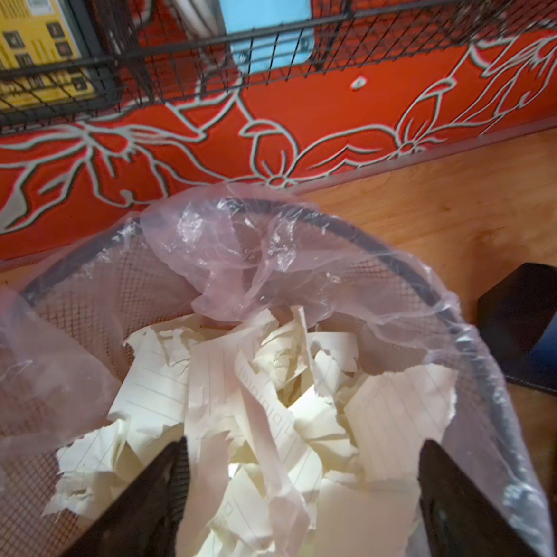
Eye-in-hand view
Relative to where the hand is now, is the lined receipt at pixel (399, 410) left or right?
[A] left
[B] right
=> [B] right
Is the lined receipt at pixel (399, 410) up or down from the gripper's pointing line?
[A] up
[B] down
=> [B] down
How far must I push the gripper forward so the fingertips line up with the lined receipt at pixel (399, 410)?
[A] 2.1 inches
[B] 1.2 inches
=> [A] 2.1 inches
